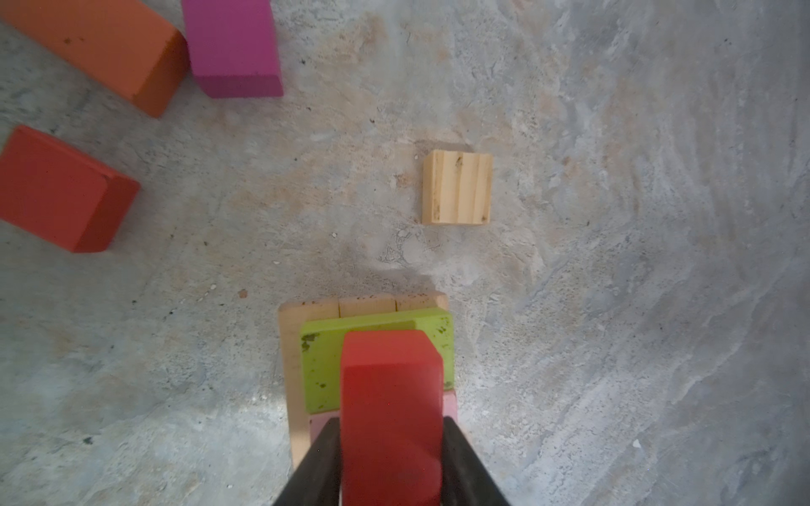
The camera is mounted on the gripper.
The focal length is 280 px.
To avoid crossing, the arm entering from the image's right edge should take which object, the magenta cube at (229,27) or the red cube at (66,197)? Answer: the magenta cube
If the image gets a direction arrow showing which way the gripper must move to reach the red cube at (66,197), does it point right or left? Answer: left
